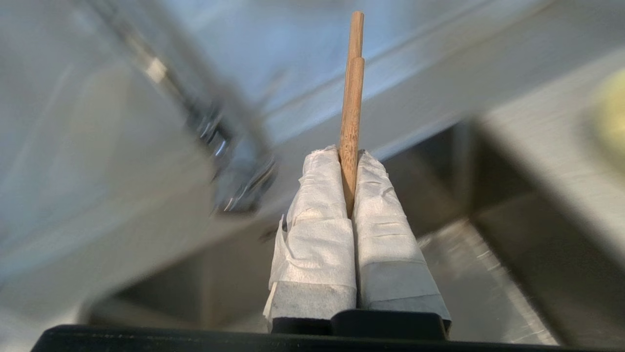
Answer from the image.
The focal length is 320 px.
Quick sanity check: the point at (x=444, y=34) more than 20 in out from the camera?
no
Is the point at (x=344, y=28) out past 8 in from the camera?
yes
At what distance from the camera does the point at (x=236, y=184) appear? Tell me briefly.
Relative to the camera, the point at (x=236, y=184) sits at a depth of 13.8 in.
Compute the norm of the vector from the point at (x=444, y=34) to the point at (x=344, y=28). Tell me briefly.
The 3D distance between the point at (x=444, y=34) and the point at (x=344, y=28) comes to 5.1 in.
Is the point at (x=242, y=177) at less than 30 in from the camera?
yes
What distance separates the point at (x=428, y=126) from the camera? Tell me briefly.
Relative to the camera, the point at (x=428, y=126) sits at a depth of 13.9 in.
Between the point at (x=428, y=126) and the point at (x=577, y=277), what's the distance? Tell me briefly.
As the crow flies, the point at (x=428, y=126) to the point at (x=577, y=277) is 7.9 in.
